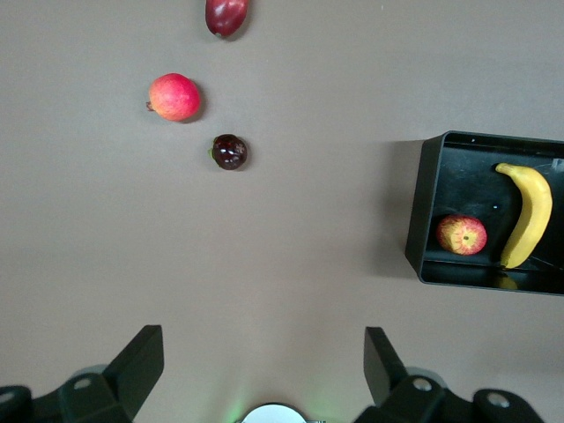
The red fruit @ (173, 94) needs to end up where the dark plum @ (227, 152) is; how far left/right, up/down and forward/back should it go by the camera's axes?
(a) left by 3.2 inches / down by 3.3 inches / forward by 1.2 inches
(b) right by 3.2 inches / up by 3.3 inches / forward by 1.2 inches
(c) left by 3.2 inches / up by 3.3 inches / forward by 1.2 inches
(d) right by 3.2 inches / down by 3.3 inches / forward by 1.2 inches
(d) right by 3.2 inches / down by 3.3 inches / forward by 1.2 inches
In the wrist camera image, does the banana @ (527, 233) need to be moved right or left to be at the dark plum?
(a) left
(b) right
(a) left
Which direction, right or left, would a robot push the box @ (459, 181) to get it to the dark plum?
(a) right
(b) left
(b) left
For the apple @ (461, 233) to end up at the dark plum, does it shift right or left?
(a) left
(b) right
(a) left
